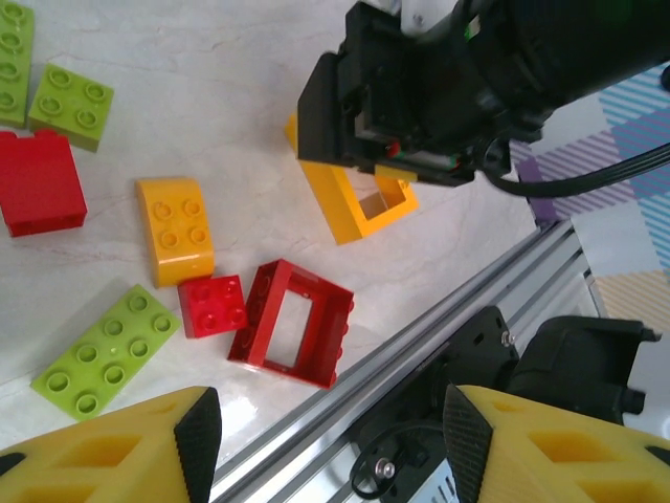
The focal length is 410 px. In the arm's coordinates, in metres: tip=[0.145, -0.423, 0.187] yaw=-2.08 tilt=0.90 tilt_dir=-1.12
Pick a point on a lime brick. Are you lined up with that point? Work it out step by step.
Lime brick: at (22, 49)
Going straight down, the gripper lands at: (152, 378)
Error right in the picture: about -0.081 m
Error up in the picture: about 0.163 m
Picture right, in the arm's axes = (cos(yaw), sin(yaw)) = (cos(-2.08), sin(-2.08)) = (-0.487, -0.873)
Picture up, in the arm's axes = (-sin(yaw), cos(yaw)) = (0.873, -0.487)
Move = error right * picture right + error up * picture up = -0.081 * (-0.487, -0.873) + 0.163 * (0.873, -0.487) = (0.182, -0.009) m
New position = tip + move = (0.145, -0.423) + (0.182, -0.009) = (0.327, -0.432) m
Distance to move = sqrt(0.182^2 + (-0.009)^2) = 0.182 m
Lined up (within 0.02 m)? 0.182 >= 0.02, so no
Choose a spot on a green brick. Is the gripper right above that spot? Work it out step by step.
Green brick: at (115, 348)
Going straight down, the gripper lands at: (152, 378)
Error right in the picture: about -0.023 m
Error up in the picture: about 0.015 m
Picture right, in the arm's axes = (cos(yaw), sin(yaw)) = (cos(-2.08), sin(-2.08)) = (-0.487, -0.873)
Picture up, in the arm's axes = (-sin(yaw), cos(yaw)) = (0.873, -0.487)
Move = error right * picture right + error up * picture up = -0.023 * (-0.487, -0.873) + 0.015 * (0.873, -0.487) = (0.024, 0.013) m
New position = tip + move = (0.145, -0.423) + (0.024, 0.013) = (0.169, -0.410) m
Distance to move = sqrt(0.024^2 + 0.013^2) = 0.027 m
Lined up (within 0.02 m)? 0.027 >= 0.02, so no
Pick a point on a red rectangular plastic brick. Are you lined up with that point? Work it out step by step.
Red rectangular plastic brick: at (319, 353)
Going straight down, the gripper lands at: (152, 378)
Error right in the picture: about 0.101 m
Error up in the picture: about 0.013 m
Picture right, in the arm's axes = (cos(yaw), sin(yaw)) = (cos(-2.08), sin(-2.08)) = (-0.487, -0.873)
Picture up, in the arm's axes = (-sin(yaw), cos(yaw)) = (0.873, -0.487)
Move = error right * picture right + error up * picture up = 0.101 * (-0.487, -0.873) + 0.013 * (0.873, -0.487) = (-0.038, -0.095) m
New position = tip + move = (0.145, -0.423) + (-0.038, -0.095) = (0.107, -0.518) m
Distance to move = sqrt((-0.038)^2 + (-0.095)^2) = 0.102 m
Lined up (within 0.02 m)? 0.102 >= 0.02, so no
